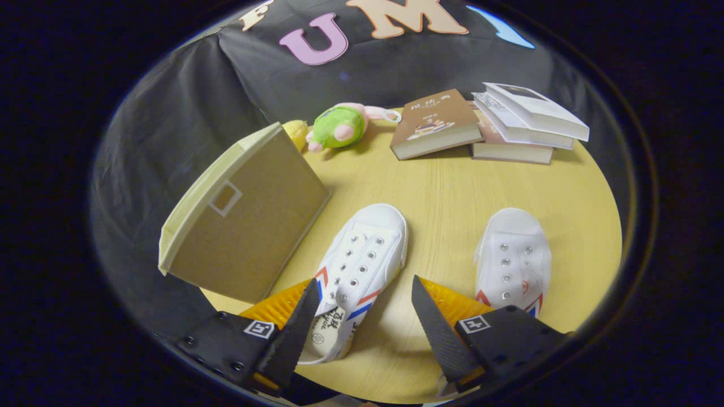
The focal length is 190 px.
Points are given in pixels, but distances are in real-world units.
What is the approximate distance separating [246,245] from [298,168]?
153 mm

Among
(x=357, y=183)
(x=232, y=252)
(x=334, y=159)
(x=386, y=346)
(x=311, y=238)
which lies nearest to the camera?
(x=386, y=346)

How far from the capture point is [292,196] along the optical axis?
0.268 metres

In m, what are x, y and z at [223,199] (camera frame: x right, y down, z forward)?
(-0.169, -0.016, 0.171)

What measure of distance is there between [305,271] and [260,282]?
0.080m

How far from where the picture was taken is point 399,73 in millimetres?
494

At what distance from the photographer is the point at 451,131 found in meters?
0.254

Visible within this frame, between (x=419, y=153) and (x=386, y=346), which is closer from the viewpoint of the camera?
(x=386, y=346)

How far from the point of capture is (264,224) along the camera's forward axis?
234 millimetres

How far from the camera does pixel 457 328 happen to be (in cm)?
6.6

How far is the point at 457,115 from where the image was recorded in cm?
26.9

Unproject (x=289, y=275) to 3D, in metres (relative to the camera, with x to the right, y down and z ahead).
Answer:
(-0.122, 0.118, 0.261)

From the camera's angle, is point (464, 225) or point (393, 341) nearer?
point (393, 341)

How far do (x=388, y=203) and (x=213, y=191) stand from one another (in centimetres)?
24.5

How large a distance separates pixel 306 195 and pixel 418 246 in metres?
0.198

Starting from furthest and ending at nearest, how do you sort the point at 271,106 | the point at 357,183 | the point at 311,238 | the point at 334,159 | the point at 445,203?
1. the point at 271,106
2. the point at 334,159
3. the point at 357,183
4. the point at 311,238
5. the point at 445,203

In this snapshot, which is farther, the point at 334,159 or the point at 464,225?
the point at 334,159

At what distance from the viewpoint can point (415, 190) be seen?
28.2cm

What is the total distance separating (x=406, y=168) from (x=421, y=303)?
10.48 inches

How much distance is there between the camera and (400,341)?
0.509 ft

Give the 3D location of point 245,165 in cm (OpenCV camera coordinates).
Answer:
(-15.0, -6.4, 18.8)

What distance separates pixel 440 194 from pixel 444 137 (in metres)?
0.113

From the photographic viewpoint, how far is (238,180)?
0.605ft
